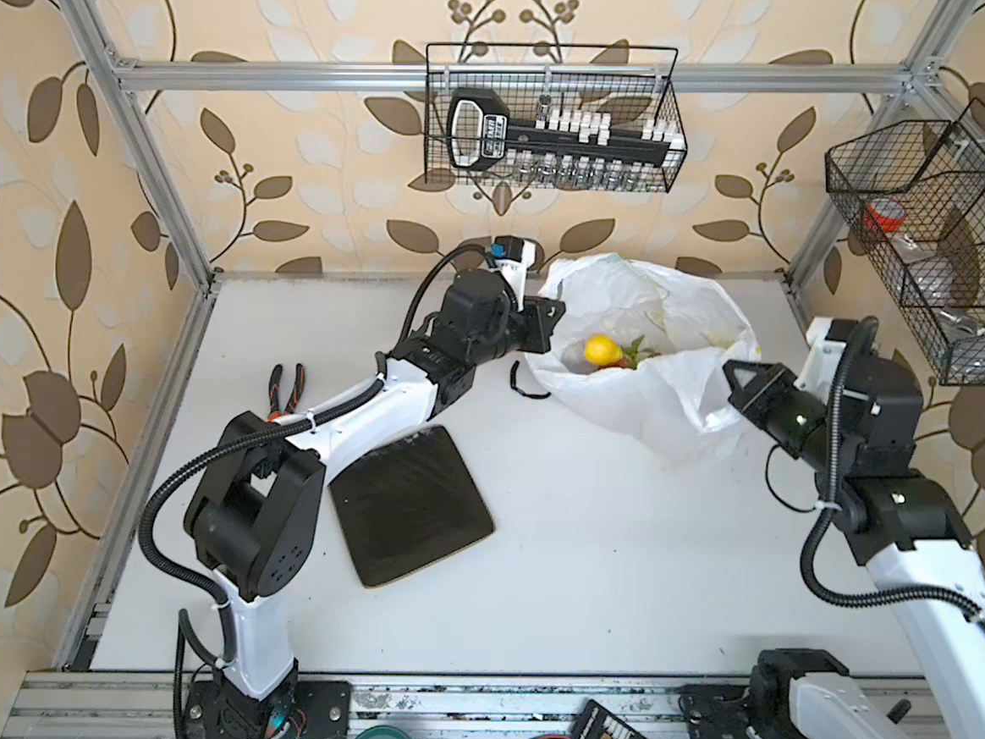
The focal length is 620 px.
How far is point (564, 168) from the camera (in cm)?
89.8
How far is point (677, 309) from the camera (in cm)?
89.8
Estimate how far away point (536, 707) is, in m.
0.760
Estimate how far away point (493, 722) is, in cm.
76.3
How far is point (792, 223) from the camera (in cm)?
116.7
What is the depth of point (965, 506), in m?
0.853
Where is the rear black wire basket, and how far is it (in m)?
(619, 132), 0.837 m
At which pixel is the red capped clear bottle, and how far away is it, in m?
(885, 214), 0.894 m
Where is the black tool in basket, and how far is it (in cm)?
(481, 136), 86.7 cm
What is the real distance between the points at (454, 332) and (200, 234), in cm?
74.3
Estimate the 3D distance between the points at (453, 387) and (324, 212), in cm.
61.3
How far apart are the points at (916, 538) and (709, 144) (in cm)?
73.3
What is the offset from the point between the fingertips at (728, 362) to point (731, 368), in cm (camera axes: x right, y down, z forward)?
-0.3, 0.6, -1.6
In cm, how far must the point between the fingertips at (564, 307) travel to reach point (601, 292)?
8.9
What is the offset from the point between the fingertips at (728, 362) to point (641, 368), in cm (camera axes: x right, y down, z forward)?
-7.6, 1.2, 9.7
